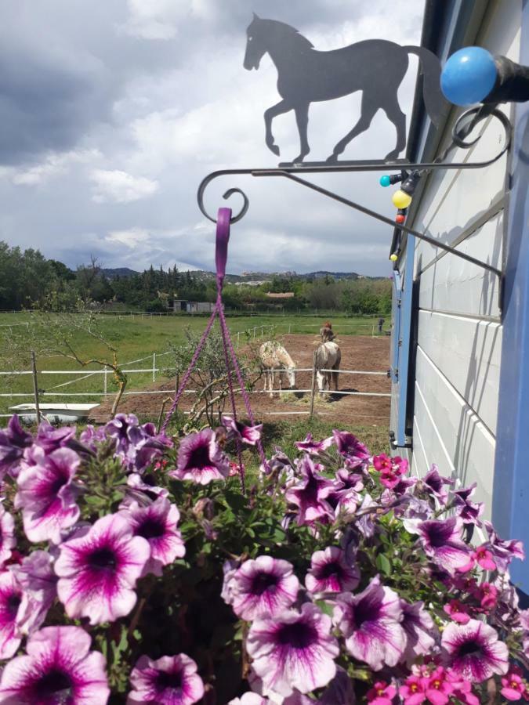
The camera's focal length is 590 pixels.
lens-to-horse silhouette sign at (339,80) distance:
0.85 meters
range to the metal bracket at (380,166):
0.78 meters
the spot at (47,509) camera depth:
0.48 meters
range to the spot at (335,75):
0.85 meters
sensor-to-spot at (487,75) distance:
0.58 meters
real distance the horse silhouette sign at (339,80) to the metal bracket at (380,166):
0.17 meters
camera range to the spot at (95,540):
0.45 meters
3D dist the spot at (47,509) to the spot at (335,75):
0.70 meters
